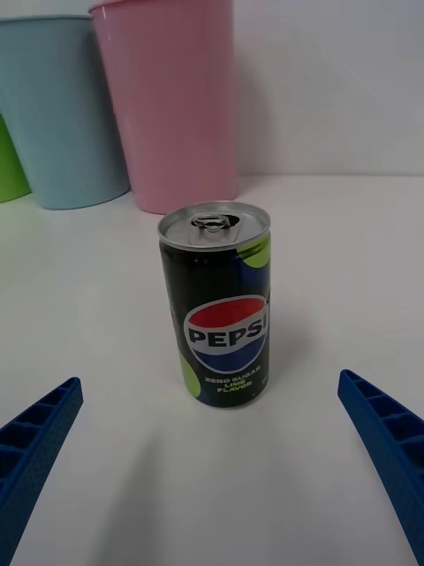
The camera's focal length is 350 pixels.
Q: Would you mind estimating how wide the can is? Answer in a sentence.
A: That'd be about 1.9 inches.
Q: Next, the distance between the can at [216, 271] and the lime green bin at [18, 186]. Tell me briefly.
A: Straight line: 21.5 inches.
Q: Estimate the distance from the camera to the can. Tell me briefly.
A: Somewhere near 5.7 inches.
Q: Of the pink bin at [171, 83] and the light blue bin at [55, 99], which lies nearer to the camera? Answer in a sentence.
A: I'd say the pink bin.
